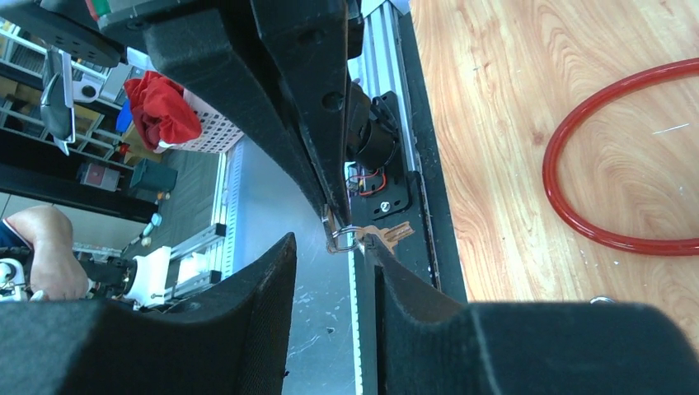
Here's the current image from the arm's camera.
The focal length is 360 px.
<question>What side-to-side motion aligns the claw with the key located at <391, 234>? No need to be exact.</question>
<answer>3 cm to the right</answer>
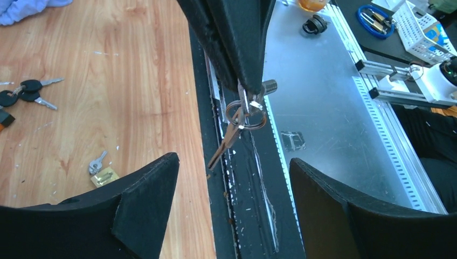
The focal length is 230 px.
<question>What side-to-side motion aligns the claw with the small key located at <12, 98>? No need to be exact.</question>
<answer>31 cm to the left</answer>
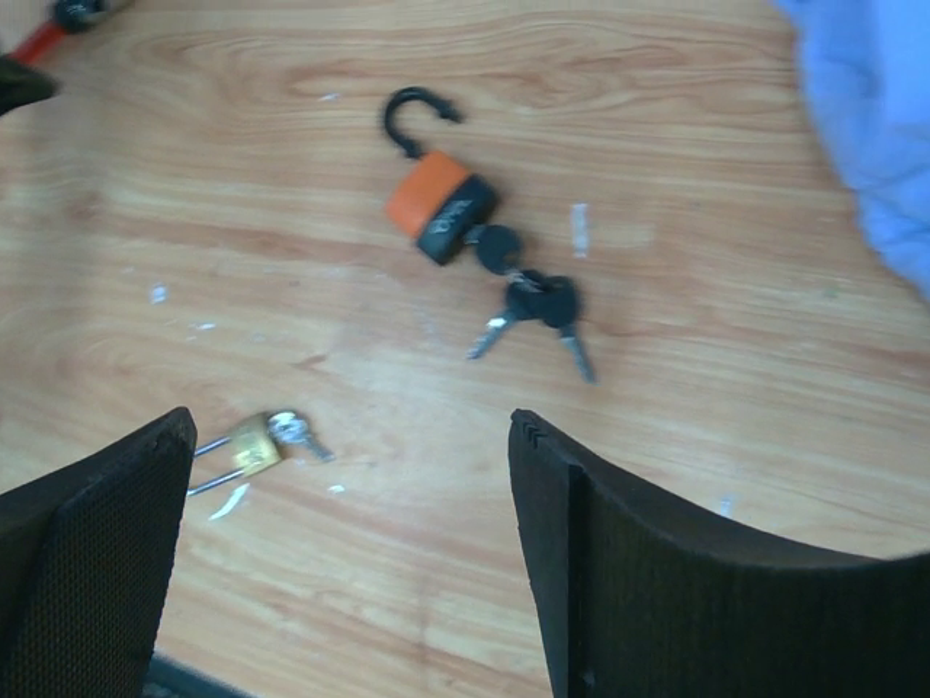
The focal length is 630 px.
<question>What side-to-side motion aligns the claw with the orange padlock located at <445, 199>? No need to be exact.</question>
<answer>4 cm to the right</answer>
